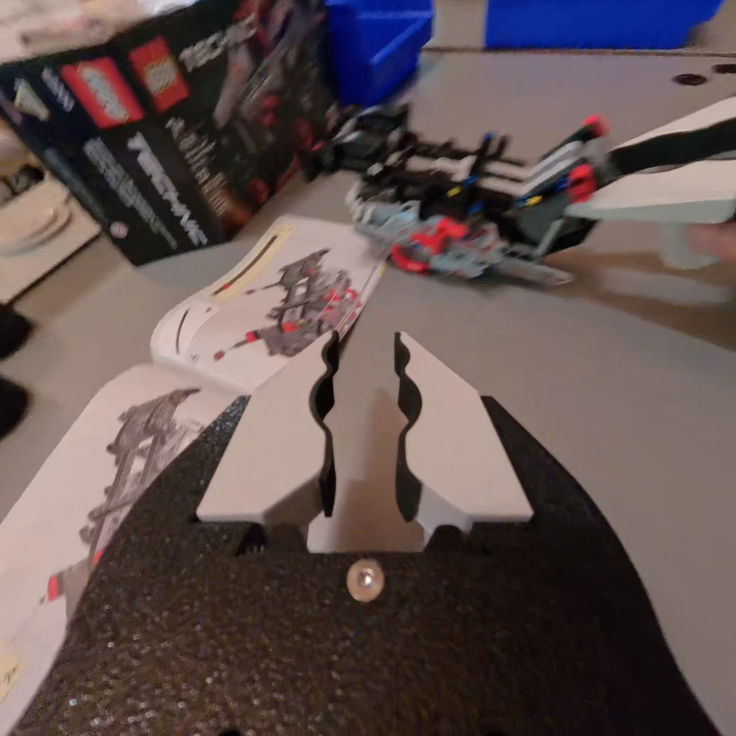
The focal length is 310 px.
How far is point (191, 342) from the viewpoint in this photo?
0.213 m

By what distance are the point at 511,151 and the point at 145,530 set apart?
42.9 cm

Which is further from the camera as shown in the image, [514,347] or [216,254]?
[216,254]

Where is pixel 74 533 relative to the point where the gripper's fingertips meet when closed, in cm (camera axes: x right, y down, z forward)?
(-15.5, 10.2, 1.1)

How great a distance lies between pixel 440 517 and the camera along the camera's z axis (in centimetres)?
6.8

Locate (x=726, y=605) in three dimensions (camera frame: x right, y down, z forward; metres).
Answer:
(0.153, 0.101, 0.132)

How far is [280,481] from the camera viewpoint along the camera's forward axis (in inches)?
2.74

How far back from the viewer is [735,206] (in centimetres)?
13.0

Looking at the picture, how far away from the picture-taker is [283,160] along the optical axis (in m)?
0.331

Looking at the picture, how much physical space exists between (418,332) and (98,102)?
25.7cm

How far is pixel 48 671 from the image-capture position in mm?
138

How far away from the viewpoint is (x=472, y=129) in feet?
1.205

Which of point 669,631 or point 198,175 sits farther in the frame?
point 198,175

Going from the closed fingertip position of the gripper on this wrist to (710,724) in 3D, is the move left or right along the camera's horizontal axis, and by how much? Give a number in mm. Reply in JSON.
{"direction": "right", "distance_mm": 45}

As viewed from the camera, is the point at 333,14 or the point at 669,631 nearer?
the point at 669,631

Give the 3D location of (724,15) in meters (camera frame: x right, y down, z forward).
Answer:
(0.544, -0.538, 0.471)

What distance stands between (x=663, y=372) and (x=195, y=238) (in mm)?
374

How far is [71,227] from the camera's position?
33.3 cm

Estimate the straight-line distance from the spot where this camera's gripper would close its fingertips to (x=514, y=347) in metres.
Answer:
0.113

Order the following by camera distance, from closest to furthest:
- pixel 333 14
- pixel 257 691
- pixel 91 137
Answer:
pixel 257 691 → pixel 91 137 → pixel 333 14

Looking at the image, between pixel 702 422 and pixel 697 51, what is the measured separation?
0.578 meters

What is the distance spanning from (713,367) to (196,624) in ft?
0.907

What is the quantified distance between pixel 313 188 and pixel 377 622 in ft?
1.231

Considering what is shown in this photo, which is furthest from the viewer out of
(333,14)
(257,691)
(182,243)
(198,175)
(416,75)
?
(416,75)

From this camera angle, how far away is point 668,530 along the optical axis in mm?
147

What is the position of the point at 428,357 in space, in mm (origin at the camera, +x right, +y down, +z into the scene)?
(23, -4, 115)

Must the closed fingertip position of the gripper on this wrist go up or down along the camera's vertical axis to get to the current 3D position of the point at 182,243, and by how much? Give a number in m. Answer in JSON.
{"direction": "up", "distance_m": 0.101}
